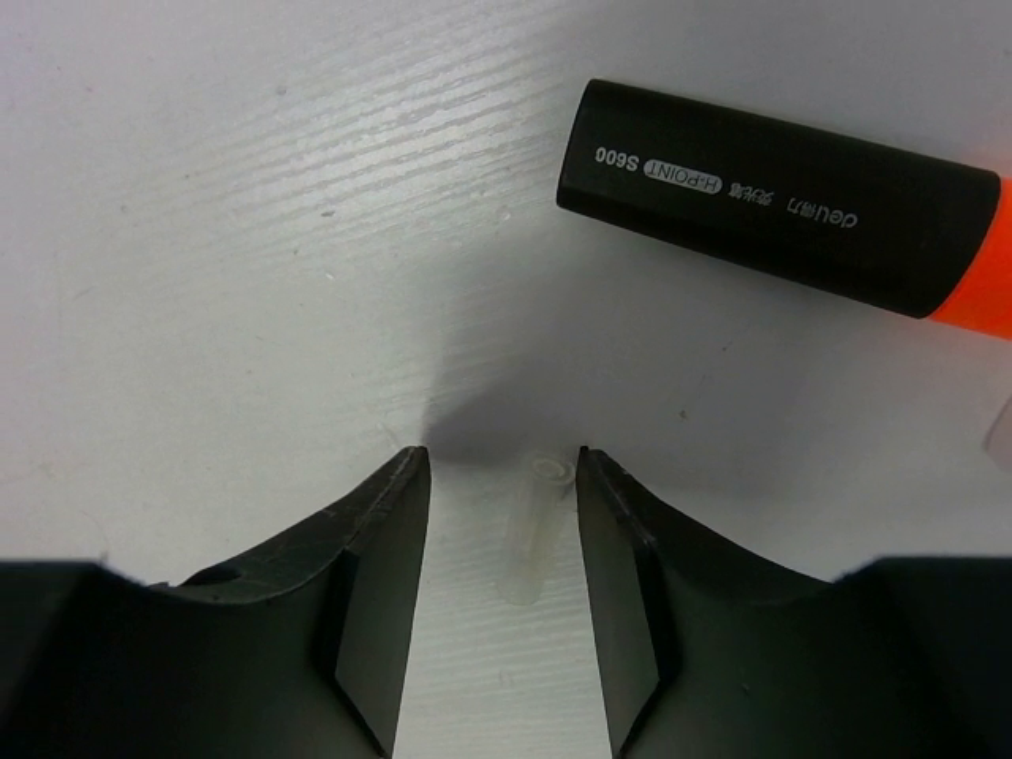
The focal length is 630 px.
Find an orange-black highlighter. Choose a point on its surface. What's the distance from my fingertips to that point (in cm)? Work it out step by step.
Where the fingertips would meet: pixel (500, 464), depth ≈ 14.9 cm
Orange-black highlighter: pixel (791, 198), depth ≈ 10.9 cm
Ahead = object depth - fingertip depth = 10.9 - 14.9 = -4.0 cm
Right of the fingertips ≈ 5.1 cm
Down from the fingertips ≈ -5.2 cm
Straight-line distance = sqrt(ahead^2 + right^2 + down^2) = sqrt((-4.0)^2 + 5.1^2 + (-5.2)^2) = 8.3 cm
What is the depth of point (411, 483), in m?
0.128
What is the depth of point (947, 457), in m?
0.137
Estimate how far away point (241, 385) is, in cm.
15.6
